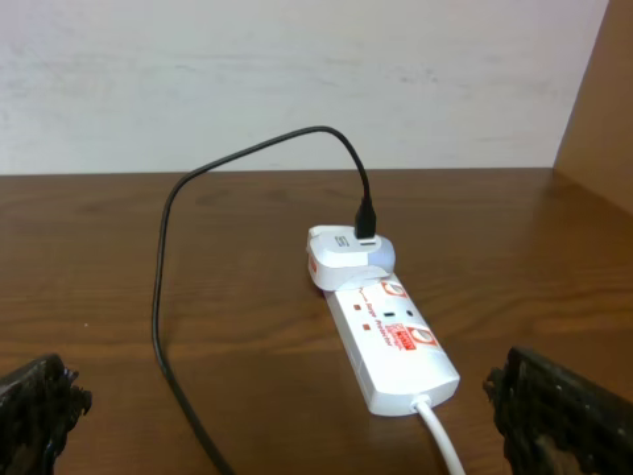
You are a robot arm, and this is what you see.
Input: What's the depth of the point at (631, 169) in this frame (centimetres)? Leave out the unit.
Output: 61.2
Input: Say the depth of the point at (267, 160). (in centimetres) Leave out the unit.
Output: 62.7
Input: Which lies at the greater depth: the point at (301, 318) or the point at (21, 63)?
Output: point at (21, 63)
Input: Give an estimate of the distance between the point at (216, 69) and the point at (21, 63). (in centimetres) Leave out the unit.
Output: 23.7
